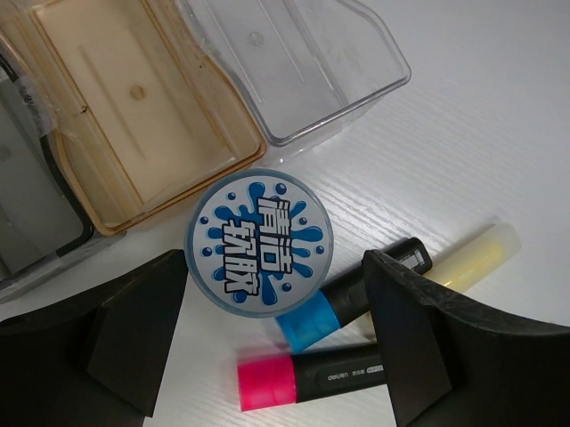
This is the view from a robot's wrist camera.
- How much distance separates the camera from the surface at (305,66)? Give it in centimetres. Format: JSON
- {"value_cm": 22.8}
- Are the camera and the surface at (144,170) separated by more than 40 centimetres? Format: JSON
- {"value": false}
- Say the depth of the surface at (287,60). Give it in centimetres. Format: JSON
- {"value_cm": 22.6}
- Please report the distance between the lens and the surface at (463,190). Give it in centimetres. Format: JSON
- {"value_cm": 24.1}
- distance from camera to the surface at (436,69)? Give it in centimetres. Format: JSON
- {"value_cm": 24.5}
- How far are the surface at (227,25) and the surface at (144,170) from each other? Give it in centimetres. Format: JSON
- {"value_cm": 10.7}
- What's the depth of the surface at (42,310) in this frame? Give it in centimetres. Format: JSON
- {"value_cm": 8.4}
